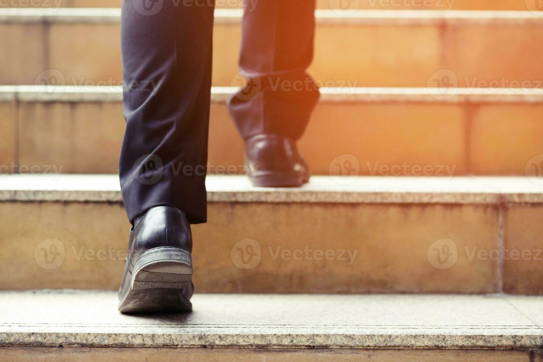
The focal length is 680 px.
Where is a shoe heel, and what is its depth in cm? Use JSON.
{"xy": [162, 269], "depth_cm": 90.0}
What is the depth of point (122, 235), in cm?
119.6
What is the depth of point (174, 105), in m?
0.955
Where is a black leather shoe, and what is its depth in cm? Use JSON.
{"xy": [158, 263], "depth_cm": 89.7}
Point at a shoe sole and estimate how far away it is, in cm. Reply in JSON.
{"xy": [158, 282], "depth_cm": 92.9}
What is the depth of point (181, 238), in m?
0.929
